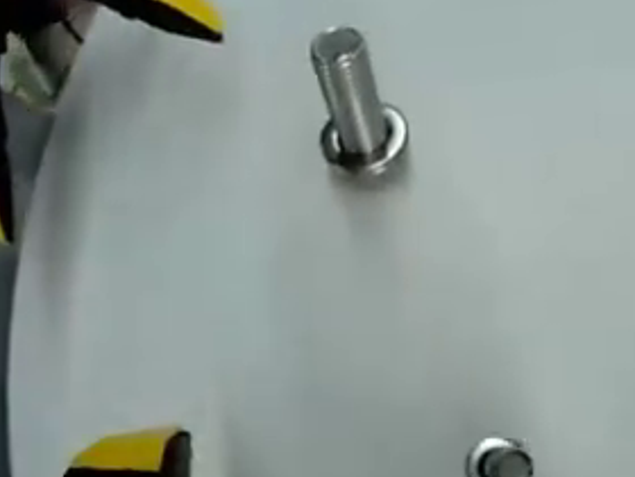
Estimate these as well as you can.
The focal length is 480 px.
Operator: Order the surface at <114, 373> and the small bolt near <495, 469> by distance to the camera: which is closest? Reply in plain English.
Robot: The small bolt near <495, 469> is closer.
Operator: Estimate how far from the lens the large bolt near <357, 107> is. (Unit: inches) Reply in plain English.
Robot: The camera is 6.7 inches from the large bolt near <357, 107>.
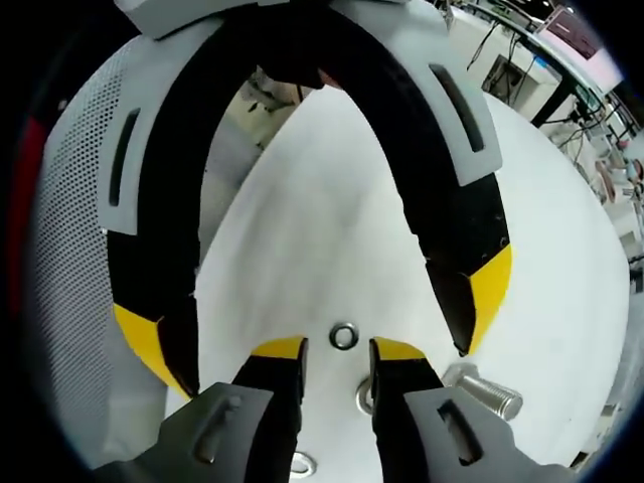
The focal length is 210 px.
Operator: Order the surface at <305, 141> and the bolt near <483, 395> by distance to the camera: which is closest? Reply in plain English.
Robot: The bolt near <483, 395> is closer.
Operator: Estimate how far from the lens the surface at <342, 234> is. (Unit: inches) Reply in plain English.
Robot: The camera is 5.9 inches from the surface at <342, 234>.
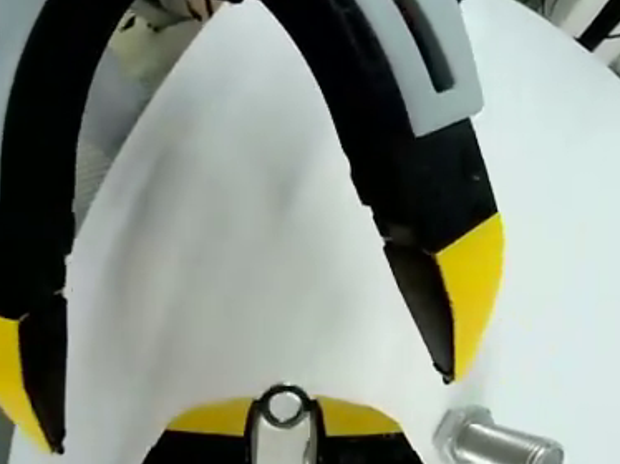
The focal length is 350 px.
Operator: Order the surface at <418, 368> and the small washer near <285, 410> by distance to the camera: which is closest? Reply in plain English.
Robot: The small washer near <285, 410> is closer.
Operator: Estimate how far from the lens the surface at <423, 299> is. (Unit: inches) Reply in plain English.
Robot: The camera is 3.2 inches from the surface at <423, 299>.
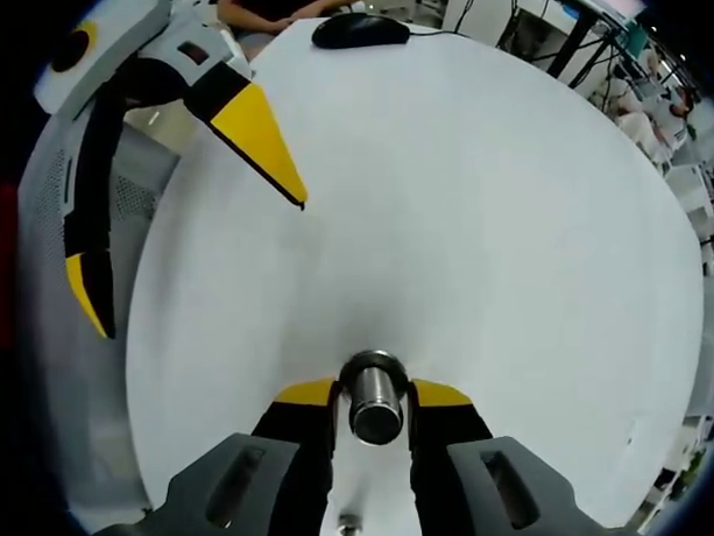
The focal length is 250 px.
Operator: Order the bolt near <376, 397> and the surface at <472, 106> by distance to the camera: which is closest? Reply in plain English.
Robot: The bolt near <376, 397> is closer.
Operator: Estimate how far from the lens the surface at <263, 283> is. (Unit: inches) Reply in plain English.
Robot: The camera is 5.8 inches from the surface at <263, 283>.
